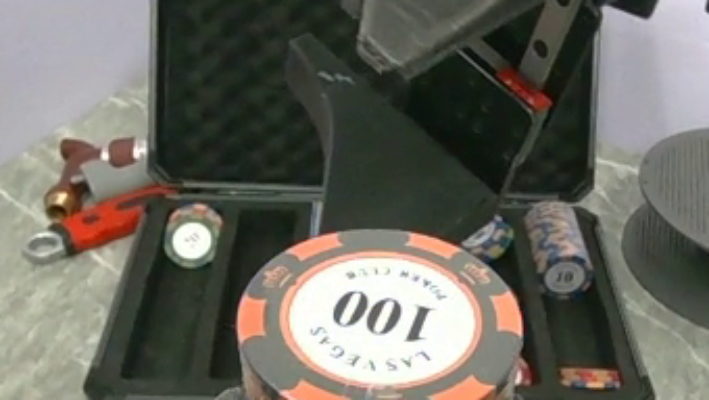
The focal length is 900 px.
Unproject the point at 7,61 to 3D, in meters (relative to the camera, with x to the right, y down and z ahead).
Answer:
(-0.283, -0.111, 0.783)

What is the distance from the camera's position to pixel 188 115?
2.305ft

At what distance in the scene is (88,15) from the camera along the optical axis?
2.807 feet

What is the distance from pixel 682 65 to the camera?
0.818 meters

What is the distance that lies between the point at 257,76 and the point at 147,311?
0.684ft

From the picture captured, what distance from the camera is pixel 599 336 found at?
0.585 metres

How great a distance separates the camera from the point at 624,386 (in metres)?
0.525

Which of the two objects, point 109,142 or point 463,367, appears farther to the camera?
point 109,142

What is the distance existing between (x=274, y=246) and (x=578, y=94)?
26.3cm

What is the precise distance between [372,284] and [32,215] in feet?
2.185

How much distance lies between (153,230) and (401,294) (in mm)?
538

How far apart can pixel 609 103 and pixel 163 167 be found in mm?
431

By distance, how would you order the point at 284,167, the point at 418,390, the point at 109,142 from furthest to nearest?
1. the point at 109,142
2. the point at 284,167
3. the point at 418,390

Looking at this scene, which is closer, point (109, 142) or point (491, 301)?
point (491, 301)

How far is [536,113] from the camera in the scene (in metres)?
0.292

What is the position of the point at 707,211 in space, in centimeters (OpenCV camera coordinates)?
(26.6, 0.9, 65.9)

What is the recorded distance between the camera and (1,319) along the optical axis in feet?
2.099

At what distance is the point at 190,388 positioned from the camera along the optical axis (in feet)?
1.690

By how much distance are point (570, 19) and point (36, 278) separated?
0.511m

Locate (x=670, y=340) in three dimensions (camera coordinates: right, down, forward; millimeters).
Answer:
(231, 102, 634)

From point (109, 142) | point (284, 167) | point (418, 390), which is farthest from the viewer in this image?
point (109, 142)

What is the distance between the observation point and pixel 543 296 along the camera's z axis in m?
0.622
